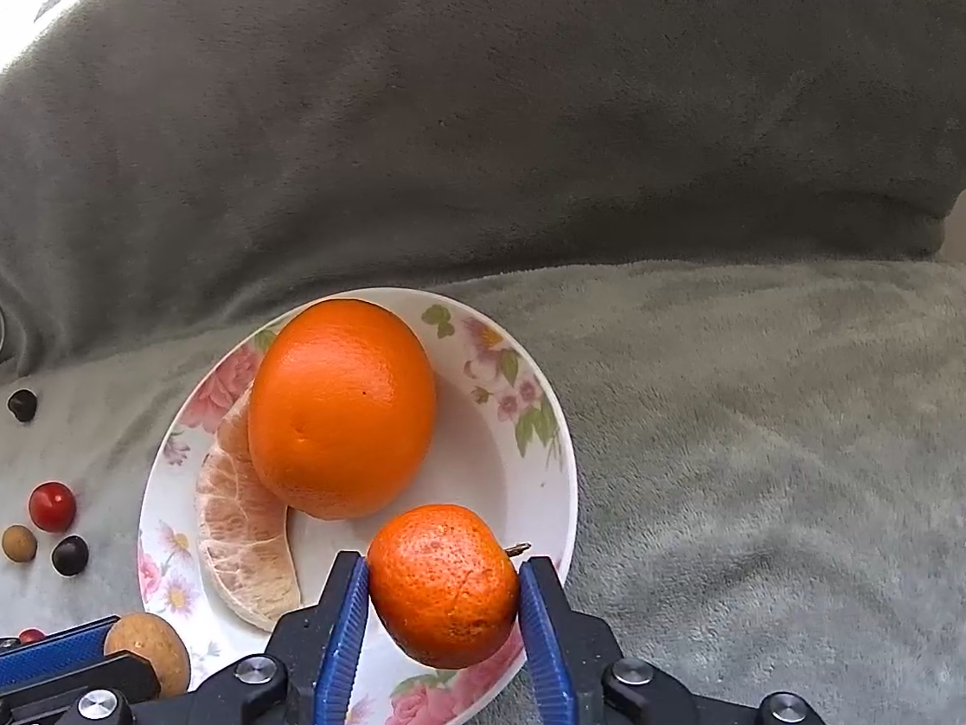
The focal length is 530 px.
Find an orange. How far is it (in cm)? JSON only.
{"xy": [340, 417], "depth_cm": 15.7}
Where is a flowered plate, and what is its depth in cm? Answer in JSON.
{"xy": [499, 456], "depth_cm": 18.1}
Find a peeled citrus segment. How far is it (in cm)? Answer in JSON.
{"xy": [244, 550], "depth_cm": 19.2}
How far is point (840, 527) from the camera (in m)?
0.14
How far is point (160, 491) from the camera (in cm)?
21.2
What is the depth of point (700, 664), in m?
0.15
